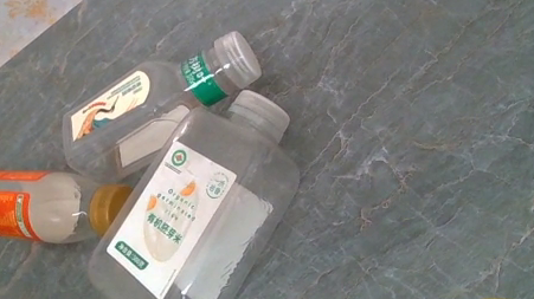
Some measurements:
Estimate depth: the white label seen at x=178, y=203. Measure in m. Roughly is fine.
The camera is 0.29 metres from the white label seen at x=178, y=203.
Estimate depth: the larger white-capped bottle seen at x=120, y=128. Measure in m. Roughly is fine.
The camera is 0.34 metres from the larger white-capped bottle seen at x=120, y=128.
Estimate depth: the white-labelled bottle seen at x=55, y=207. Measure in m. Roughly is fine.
The camera is 0.36 metres from the white-labelled bottle seen at x=55, y=207.
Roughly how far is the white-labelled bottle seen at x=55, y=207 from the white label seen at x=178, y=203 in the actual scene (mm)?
Approximately 122 millimetres.
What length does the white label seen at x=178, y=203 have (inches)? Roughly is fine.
I'd say 3 inches.
